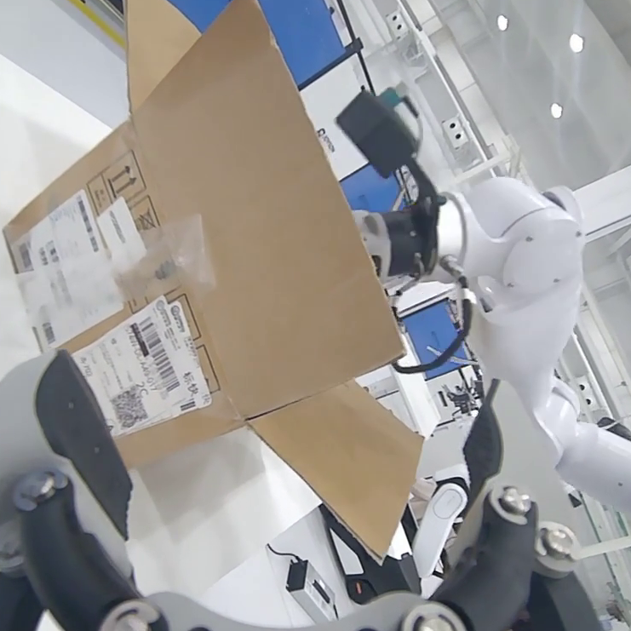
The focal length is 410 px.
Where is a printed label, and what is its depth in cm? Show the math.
Position in the image: (142, 369)
Edges: (122, 323), (171, 418)
Apparent size = √((171 − 122)² + (418 − 323)²) = 107 px
True size ≈ 8.0 cm
Distance = focal length × true size ÷ apparent size = 410 × 8.0 ÷ 107 = 30.7 cm
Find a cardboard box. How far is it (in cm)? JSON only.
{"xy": [199, 266], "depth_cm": 26.8}
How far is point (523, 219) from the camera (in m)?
0.325
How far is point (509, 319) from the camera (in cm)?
37.7
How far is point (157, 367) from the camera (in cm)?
28.8
